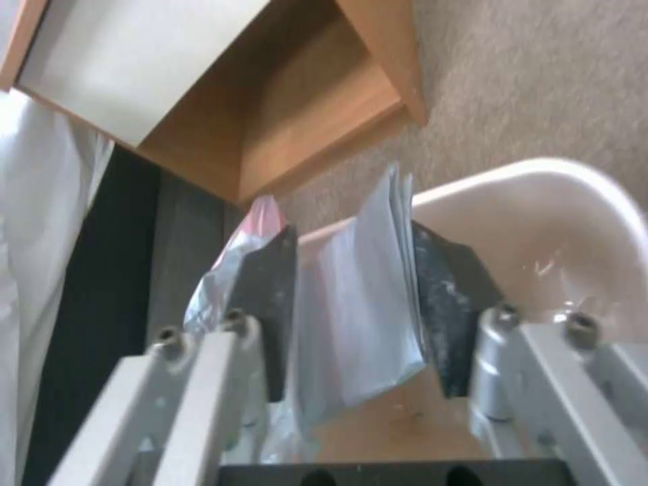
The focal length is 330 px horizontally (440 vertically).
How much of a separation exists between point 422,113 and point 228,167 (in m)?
0.405

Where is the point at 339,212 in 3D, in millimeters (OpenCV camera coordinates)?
(31, -47, 609)

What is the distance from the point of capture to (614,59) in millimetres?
392

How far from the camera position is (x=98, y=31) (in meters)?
0.369

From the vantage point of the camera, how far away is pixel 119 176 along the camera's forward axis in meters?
0.618

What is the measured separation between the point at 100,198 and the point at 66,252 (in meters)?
0.100

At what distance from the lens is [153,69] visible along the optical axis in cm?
41.6

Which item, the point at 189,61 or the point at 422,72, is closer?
the point at 189,61

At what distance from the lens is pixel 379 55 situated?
16.75 inches

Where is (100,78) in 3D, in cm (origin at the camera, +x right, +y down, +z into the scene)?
(-28.9, -16.5, 42.1)

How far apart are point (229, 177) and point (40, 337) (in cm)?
37.2

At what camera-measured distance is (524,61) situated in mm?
455

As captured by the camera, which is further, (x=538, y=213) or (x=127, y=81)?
(x=127, y=81)

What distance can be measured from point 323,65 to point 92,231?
1.531 ft

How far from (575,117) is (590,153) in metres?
0.041

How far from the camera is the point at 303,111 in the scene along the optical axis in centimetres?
62.4

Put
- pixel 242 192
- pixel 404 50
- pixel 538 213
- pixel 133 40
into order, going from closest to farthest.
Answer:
pixel 538 213 → pixel 133 40 → pixel 404 50 → pixel 242 192

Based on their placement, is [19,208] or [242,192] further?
[242,192]

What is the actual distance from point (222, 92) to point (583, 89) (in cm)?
64.5

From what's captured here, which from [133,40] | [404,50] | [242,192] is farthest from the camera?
[242,192]

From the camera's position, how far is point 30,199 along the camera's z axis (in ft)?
1.561

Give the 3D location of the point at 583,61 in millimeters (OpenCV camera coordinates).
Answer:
(336, -180, 411)

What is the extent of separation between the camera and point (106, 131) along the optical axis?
1.643 ft
